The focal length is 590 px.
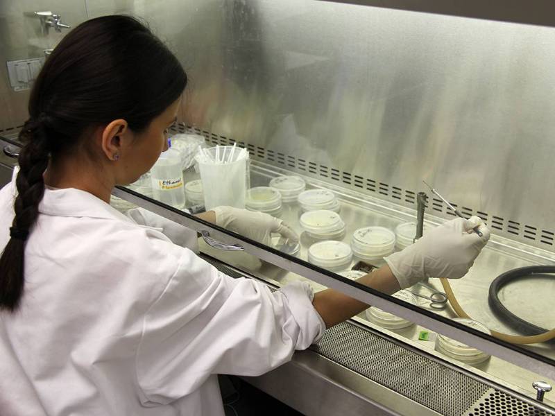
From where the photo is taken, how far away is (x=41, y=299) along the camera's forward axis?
3.67 ft

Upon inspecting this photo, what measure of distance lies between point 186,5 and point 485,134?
3.34 ft

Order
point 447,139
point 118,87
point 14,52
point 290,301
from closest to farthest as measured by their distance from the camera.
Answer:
1. point 118,87
2. point 290,301
3. point 447,139
4. point 14,52

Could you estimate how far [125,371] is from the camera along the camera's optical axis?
1.17m

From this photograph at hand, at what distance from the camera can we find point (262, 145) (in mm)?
1912

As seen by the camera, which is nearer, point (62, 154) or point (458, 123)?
point (62, 154)

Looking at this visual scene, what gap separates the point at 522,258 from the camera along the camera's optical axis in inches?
53.5

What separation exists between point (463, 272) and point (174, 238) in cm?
80

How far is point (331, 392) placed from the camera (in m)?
1.35

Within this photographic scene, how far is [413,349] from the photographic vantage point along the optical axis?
138cm

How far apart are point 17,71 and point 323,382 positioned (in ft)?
5.62

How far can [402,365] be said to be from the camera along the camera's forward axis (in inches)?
53.6

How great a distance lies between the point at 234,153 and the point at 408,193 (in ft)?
1.67

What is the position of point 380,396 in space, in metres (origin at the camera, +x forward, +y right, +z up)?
(1.29, 0.23, -0.42)

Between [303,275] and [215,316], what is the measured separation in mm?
250

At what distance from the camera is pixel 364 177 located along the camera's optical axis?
1732mm

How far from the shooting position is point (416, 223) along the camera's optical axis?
144 centimetres

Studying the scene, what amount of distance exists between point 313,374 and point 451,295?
0.39 metres

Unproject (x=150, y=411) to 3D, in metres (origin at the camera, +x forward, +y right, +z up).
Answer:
(1.24, -0.27, -0.43)

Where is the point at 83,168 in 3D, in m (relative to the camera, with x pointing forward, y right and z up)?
(1.20, -0.40, 0.08)

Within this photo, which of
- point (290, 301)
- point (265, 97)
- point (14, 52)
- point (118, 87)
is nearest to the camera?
point (118, 87)

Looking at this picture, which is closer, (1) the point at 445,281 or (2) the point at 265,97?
(1) the point at 445,281

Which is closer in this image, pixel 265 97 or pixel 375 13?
pixel 375 13
